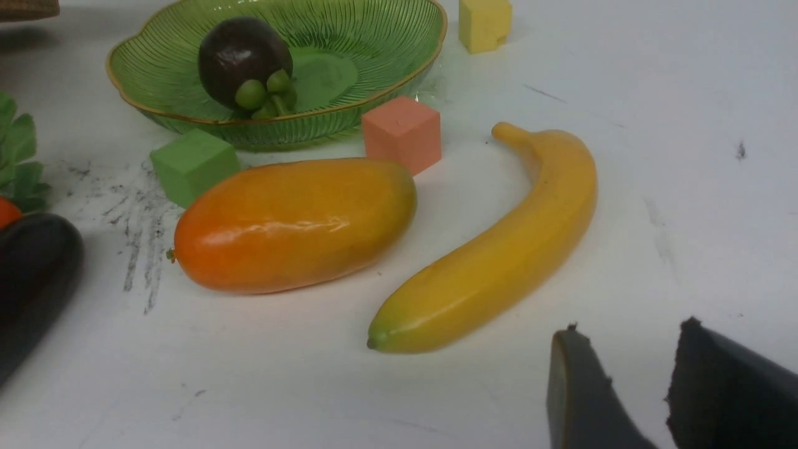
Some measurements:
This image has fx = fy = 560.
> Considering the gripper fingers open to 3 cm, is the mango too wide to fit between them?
Yes
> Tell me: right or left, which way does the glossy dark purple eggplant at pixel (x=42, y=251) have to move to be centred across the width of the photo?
Right
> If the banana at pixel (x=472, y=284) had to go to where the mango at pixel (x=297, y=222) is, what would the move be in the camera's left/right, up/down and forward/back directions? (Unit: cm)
Left: 7.9 cm, up: 2.8 cm, forward: 0.9 cm
